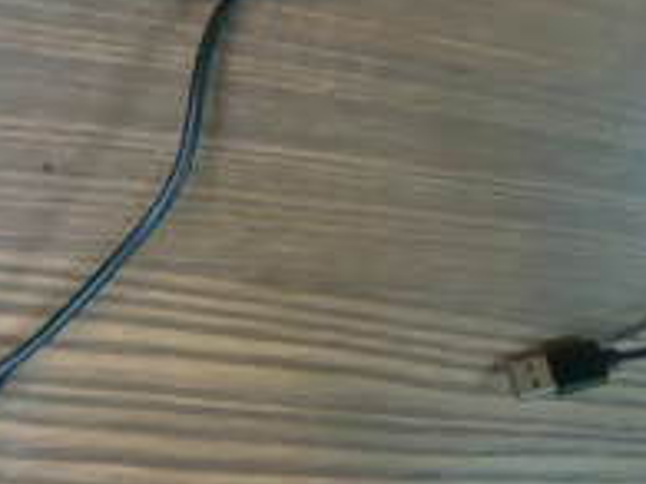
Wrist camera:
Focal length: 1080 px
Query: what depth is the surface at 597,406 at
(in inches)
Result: 13 inches.
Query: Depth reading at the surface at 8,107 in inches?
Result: 11 inches.
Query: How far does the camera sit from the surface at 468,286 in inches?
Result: 12 inches.
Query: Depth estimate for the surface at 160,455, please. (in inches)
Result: 12 inches.
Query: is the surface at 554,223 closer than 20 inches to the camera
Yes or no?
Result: Yes.
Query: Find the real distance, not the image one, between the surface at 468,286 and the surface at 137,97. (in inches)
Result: 4 inches.
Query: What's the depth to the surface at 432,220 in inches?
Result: 12 inches.
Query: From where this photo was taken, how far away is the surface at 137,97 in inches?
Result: 11 inches.
